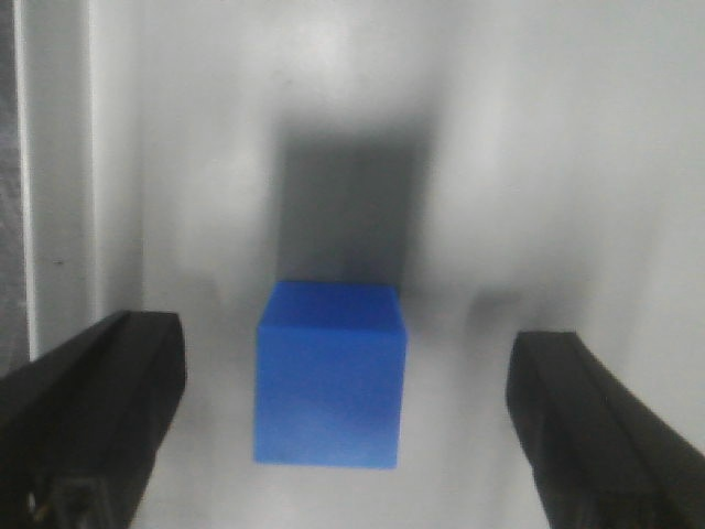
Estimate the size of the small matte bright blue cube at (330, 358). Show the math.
True span ~ 4.9 cm
Edge pixels: (325, 465), (334, 284)
Span in pixels = sqrt((334 - 325)**2 + (465 - 284)**2) = 181 px
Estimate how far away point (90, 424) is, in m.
0.086
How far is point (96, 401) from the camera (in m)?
0.091
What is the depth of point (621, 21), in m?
0.146
